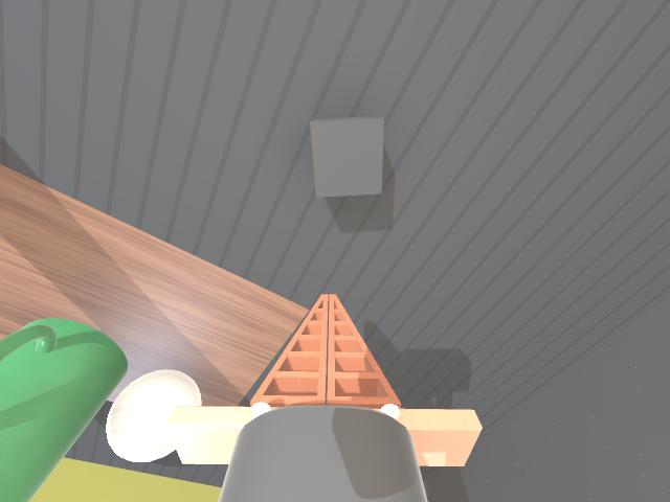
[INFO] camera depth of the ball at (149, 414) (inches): 8
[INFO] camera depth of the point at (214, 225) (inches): 7
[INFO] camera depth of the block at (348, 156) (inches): 5
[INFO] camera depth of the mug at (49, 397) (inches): 7
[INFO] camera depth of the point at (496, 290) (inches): 9
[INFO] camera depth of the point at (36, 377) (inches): 7
